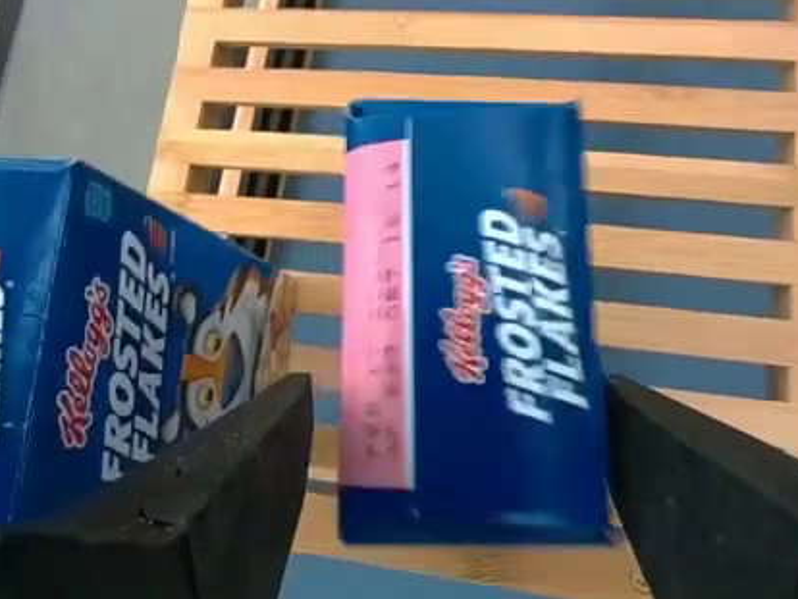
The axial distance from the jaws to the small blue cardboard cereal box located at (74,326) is 0.011 meters.
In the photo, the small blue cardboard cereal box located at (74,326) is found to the left of the gripper.
